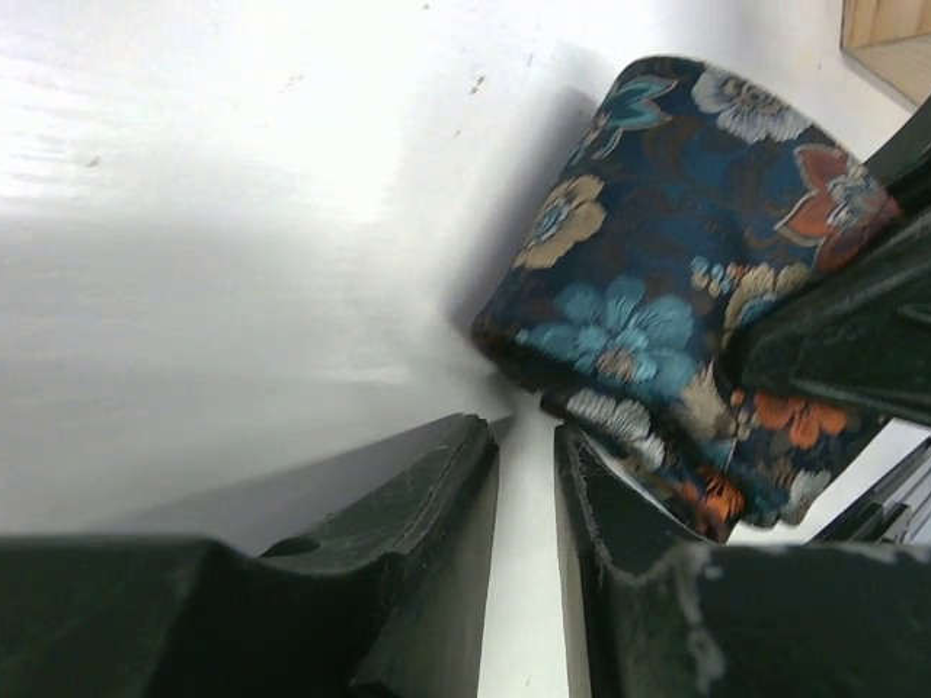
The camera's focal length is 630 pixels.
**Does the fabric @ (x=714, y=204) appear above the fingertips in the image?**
Yes

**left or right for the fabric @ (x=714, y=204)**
Right

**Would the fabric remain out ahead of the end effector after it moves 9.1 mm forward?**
Yes

